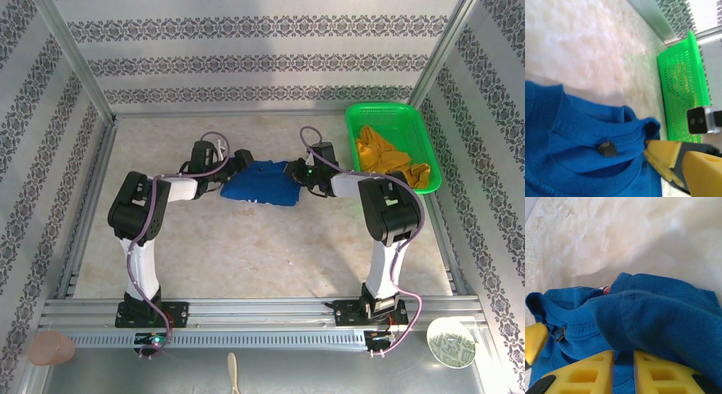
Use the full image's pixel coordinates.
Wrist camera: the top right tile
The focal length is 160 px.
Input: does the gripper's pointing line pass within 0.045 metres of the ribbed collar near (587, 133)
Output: Yes.
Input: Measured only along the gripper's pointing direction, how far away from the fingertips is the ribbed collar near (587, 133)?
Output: Roughly 5.2 centimetres.
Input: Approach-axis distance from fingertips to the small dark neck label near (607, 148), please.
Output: Roughly 5.3 centimetres.
